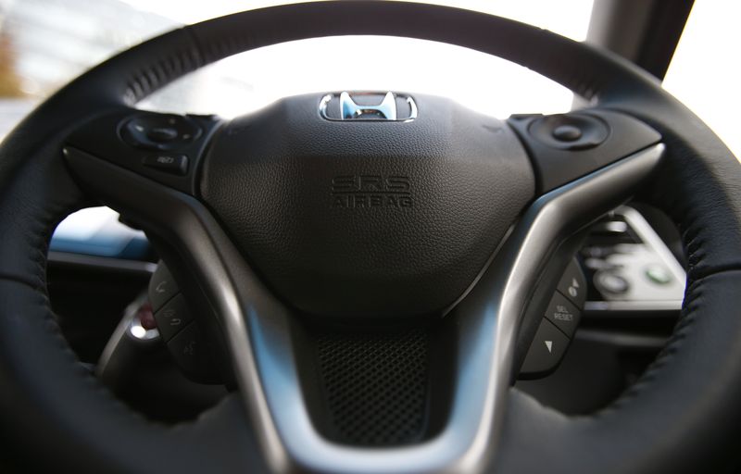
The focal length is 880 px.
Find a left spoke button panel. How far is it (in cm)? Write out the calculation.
Pixel: (148, 143)
Edge pixels: (70, 134), (204, 149)
Span in pixels = √((204 - 70)² + (149 - 134)²) = 135 px
Real span ≈ 7.1 cm
Depth = focal length × real span / span in pixels = 880 × 7.1 / 135 = 46.3 cm
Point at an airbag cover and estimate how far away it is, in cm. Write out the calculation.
Pixel: (368, 203)
Edge pixels: (204, 197), (523, 205)
Span in pixels = √((523 - 204)² + (205 - 197)²) = 319 px
Real span ≈ 15.8 cm
Depth = focal length × real span / span in pixels = 880 × 15.8 / 319 = 43.6 cm
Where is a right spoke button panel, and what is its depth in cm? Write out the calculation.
Pixel: (557, 324)
Edge pixels: (533, 377), (580, 268)
Span in pixels = √((580 - 533)² + (377 - 268)²) = 119 px
Real span ≈ 6.0 cm
Depth = focal length × real span / span in pixels = 880 × 6.0 / 119 = 44.4 cm
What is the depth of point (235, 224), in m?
0.433
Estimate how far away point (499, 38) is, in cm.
52.6
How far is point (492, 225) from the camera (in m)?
0.437
